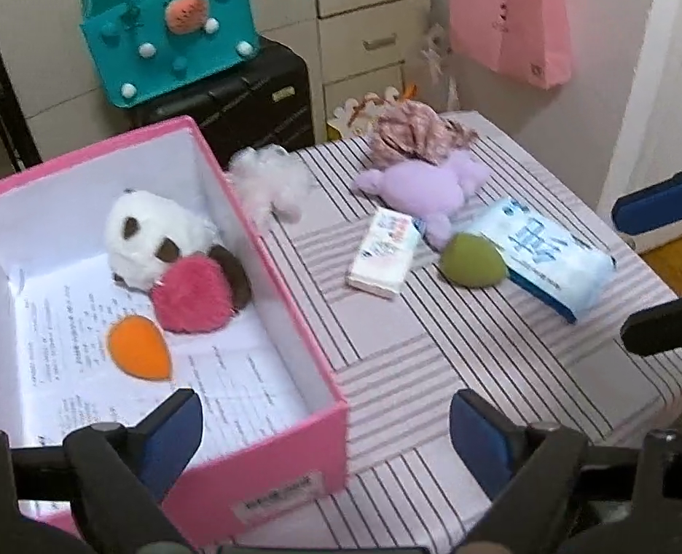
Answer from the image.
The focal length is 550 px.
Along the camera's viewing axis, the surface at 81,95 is 968 mm out.
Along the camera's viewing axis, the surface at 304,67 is 990 mm out.
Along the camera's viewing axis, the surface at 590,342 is 376 mm out.
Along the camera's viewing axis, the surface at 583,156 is 1049 mm out.
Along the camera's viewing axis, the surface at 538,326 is 388 mm out.
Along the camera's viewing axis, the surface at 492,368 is 367 mm out.
